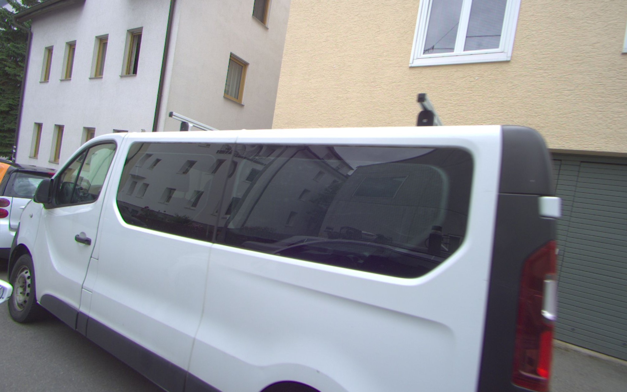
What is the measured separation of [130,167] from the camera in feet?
8.01

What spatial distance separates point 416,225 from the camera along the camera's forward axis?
129 cm

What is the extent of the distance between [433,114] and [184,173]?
154 centimetres

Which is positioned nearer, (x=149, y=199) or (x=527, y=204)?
(x=527, y=204)

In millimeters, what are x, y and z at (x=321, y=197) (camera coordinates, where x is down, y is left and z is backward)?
(-36, -32, -1533)

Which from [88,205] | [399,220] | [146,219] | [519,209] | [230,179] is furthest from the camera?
[88,205]

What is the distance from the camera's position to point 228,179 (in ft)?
6.15

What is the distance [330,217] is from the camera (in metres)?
1.51

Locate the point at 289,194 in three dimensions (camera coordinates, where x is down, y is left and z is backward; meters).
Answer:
(-0.05, 0.13, -1.69)

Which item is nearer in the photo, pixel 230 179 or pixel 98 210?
pixel 230 179

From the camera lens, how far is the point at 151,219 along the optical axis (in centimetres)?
235

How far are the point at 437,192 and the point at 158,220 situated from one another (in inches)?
77.0

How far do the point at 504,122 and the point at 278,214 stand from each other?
1.05 meters

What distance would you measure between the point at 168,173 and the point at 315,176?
1251 mm

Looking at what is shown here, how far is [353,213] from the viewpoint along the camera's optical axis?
143 centimetres

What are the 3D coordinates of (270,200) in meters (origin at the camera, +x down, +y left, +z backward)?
(-0.02, 0.23, -1.65)

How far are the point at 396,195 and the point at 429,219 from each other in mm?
217

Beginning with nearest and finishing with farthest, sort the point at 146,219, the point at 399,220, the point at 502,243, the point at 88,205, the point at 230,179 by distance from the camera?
the point at 502,243
the point at 399,220
the point at 230,179
the point at 146,219
the point at 88,205

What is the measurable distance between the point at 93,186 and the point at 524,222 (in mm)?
3049

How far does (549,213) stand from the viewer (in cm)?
114

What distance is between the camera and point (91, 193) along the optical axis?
292cm

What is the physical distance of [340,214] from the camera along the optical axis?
1456 millimetres

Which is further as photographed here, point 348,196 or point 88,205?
point 88,205
